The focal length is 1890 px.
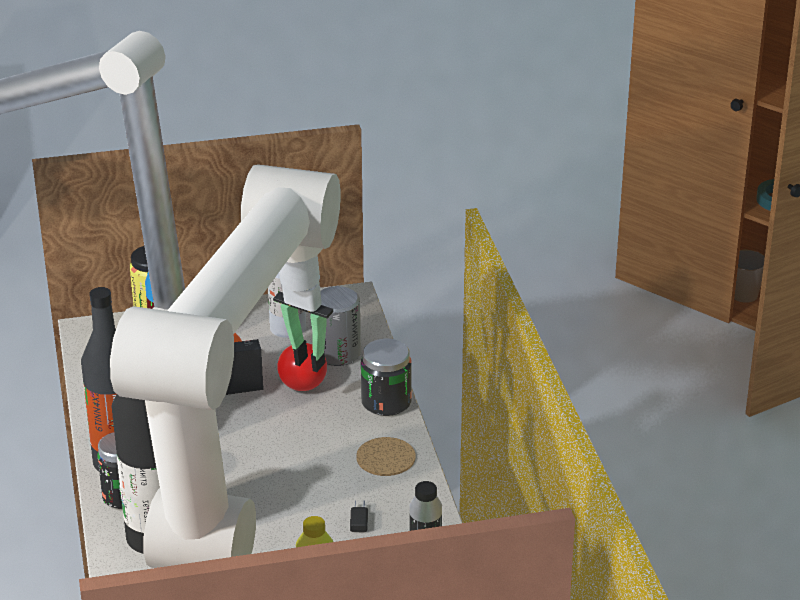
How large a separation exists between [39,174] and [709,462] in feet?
5.20

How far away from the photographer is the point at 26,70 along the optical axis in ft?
17.89

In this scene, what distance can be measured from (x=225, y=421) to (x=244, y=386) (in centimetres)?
7.9

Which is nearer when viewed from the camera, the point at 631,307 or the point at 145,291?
the point at 145,291

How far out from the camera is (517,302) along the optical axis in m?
2.98

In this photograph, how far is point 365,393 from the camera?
2.92m

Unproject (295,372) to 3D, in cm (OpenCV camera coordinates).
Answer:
(-16.2, 11.3, 294.0)

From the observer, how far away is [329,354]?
3.02 metres

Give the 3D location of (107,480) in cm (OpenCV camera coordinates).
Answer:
(-41.9, 25.9, 271.5)

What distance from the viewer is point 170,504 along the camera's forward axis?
235.1 centimetres

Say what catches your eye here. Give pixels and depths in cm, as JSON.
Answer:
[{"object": "can", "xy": [342, 325], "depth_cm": 299.3}, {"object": "coaster", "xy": [385, 456], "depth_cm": 284.0}]

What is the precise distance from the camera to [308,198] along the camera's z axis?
103.67 inches

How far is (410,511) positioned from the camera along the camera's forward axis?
8.637ft

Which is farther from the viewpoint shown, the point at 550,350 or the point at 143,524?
the point at 550,350

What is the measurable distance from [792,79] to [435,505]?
4.645 feet

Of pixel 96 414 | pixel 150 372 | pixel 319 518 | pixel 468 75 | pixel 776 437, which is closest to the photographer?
pixel 150 372

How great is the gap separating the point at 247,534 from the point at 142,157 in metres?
0.57

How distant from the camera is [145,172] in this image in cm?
266.9
